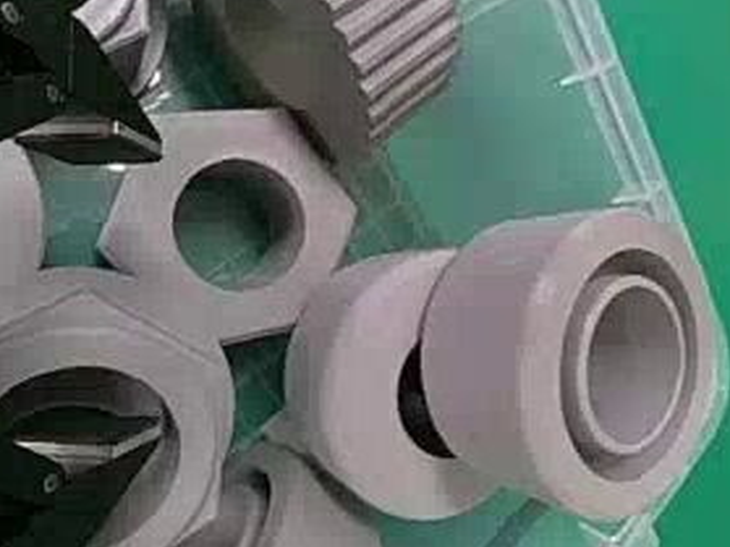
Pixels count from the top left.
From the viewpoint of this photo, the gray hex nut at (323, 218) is 23.6 cm away.
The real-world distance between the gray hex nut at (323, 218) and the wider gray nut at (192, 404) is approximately 9.7 cm.
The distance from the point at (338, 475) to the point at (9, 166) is 14.6 cm.
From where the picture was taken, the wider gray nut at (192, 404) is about 16.9 cm away.
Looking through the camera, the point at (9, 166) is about 18.7 cm away.
